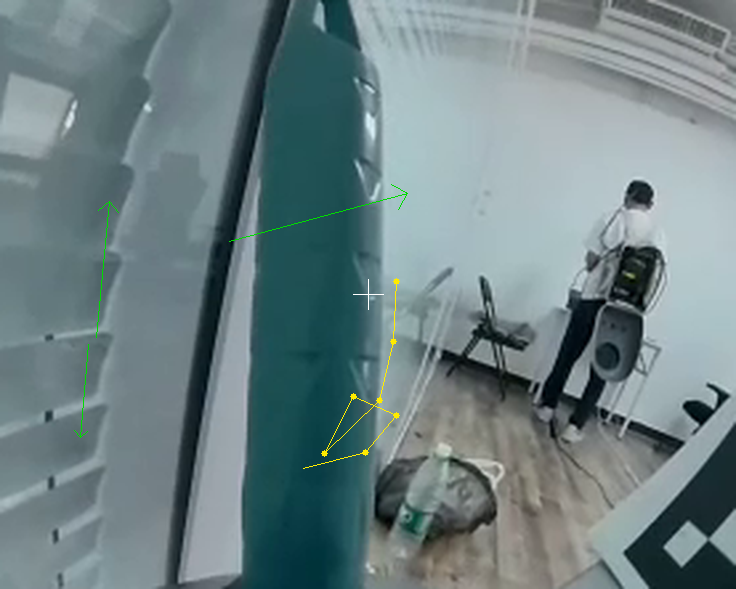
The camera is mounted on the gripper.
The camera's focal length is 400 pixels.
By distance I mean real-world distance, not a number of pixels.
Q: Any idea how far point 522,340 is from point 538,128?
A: 1.81 meters
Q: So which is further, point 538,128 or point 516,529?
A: point 538,128
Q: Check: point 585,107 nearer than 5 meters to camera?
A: yes
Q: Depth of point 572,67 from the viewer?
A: 3.31 meters
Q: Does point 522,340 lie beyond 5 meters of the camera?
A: no
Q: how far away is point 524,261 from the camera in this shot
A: 3.44 meters
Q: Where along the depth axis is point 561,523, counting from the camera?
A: 1.34 meters
